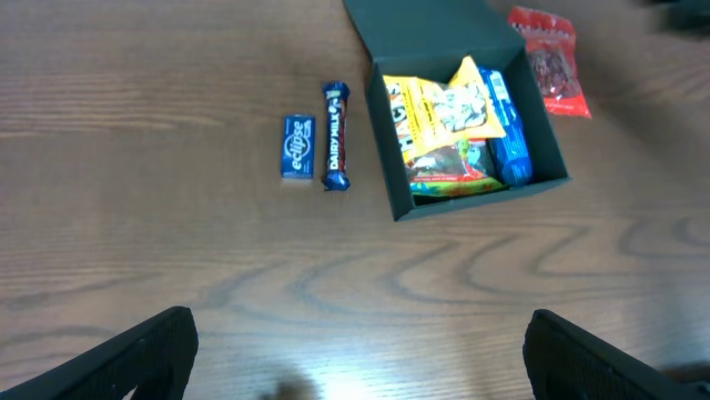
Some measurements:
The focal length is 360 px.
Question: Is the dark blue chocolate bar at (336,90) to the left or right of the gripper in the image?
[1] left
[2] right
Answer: [1]

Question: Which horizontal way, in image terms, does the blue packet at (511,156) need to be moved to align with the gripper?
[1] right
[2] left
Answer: [2]

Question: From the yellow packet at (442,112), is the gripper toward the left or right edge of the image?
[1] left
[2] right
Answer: [1]

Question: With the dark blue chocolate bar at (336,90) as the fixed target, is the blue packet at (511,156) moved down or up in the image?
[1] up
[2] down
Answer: [1]

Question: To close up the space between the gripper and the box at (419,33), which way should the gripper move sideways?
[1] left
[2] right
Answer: [2]

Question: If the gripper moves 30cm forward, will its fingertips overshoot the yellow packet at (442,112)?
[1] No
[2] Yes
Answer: [1]

